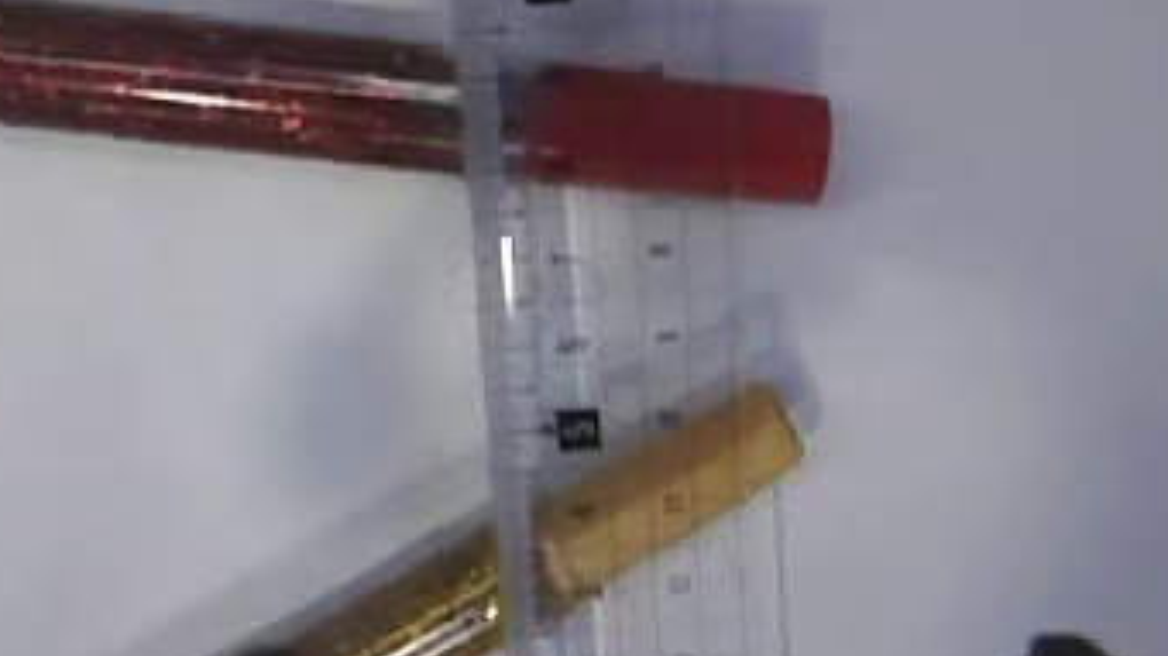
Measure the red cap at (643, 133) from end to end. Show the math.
Physical span ≈ 3.4 cm
Edge pixels: (525, 119), (829, 156)
Span in pixels = √((829 − 525)² + (156 − 119)²) = 306 px
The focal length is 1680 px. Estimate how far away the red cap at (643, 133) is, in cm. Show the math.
Depth = focal length × physical span ÷ span in pixels = 1680 × 3.4 ÷ 306 = 18.7 cm
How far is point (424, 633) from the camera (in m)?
0.203
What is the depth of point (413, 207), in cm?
19.8
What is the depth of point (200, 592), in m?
0.210
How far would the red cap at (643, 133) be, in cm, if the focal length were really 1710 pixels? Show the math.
Depth = focal length × physical span ÷ span in pixels = 1710 × 3.4 ÷ 306 = 19.0 cm
